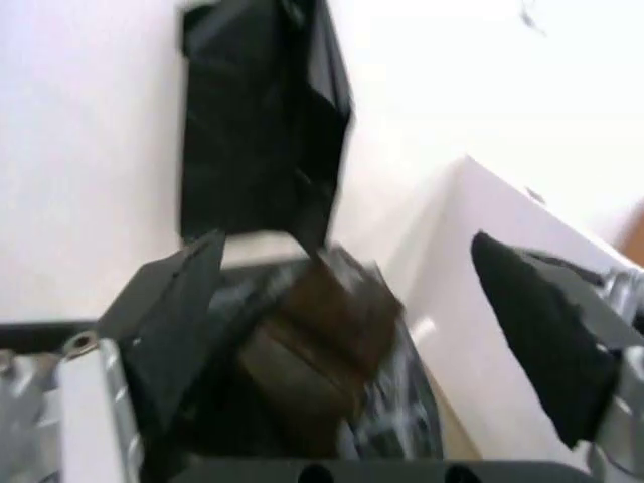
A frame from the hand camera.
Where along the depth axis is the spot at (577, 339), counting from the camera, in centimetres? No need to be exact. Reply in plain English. Roughly 8 cm.
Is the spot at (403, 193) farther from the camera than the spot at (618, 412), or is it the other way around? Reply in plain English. The farther one is the spot at (403, 193).
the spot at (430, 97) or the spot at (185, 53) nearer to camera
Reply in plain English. The spot at (185, 53) is closer.
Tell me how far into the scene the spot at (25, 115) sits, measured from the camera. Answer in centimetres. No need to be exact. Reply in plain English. Around 42 cm.
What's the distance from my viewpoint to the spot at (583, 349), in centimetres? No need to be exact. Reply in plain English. Approximately 8 cm.
